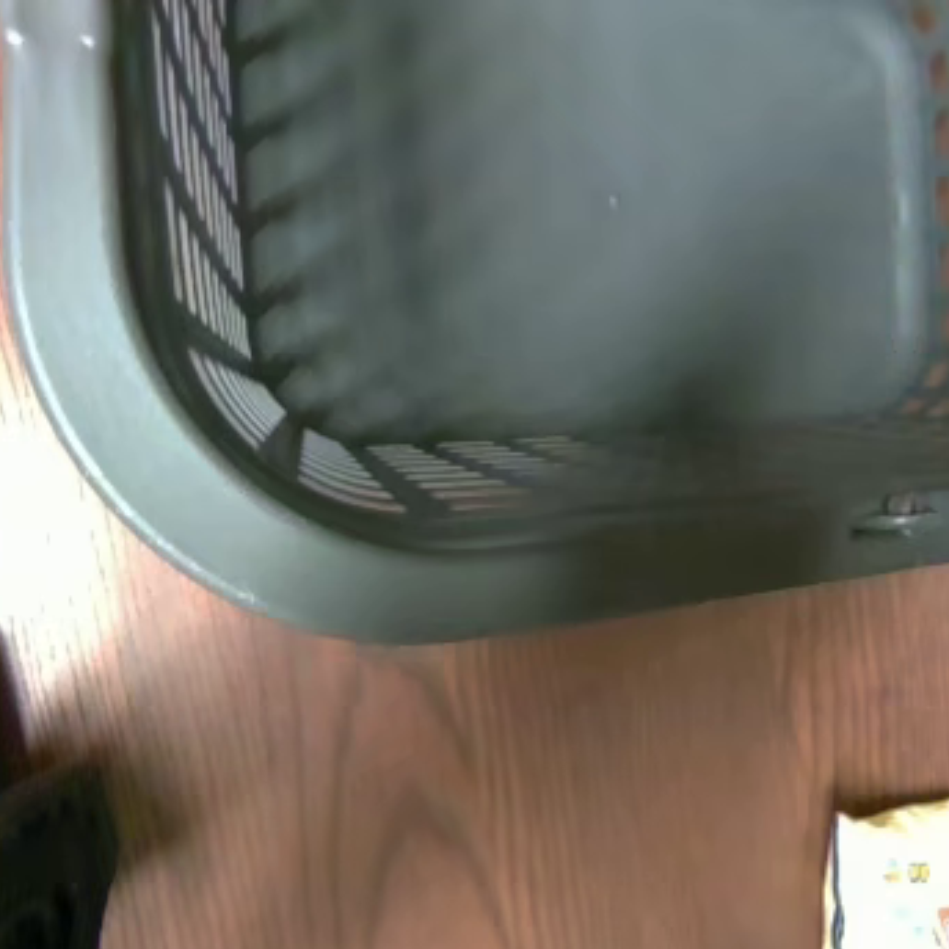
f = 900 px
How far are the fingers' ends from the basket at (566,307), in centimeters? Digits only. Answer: 36
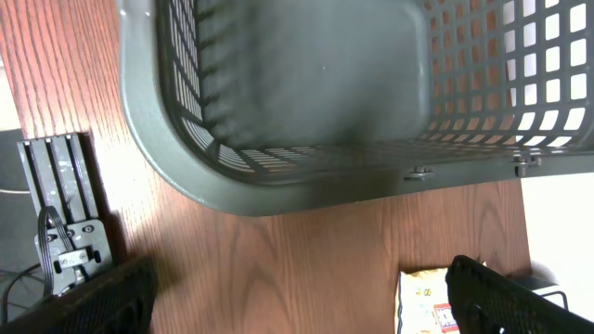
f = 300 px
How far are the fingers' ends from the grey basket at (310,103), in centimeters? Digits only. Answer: 36
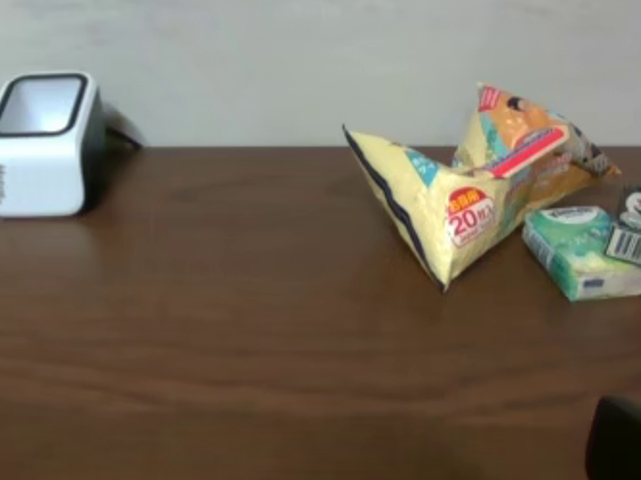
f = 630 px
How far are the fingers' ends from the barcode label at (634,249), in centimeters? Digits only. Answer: 36
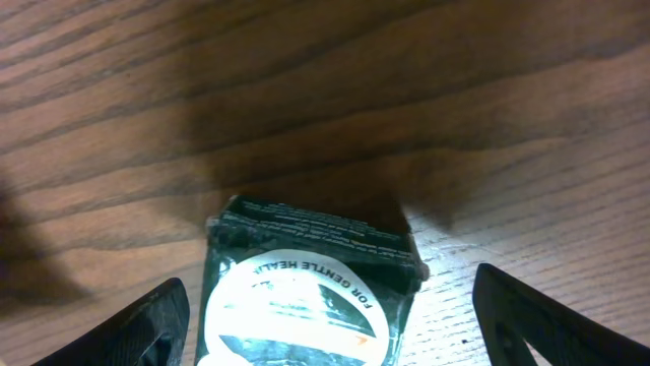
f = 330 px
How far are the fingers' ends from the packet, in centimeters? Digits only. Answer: 1
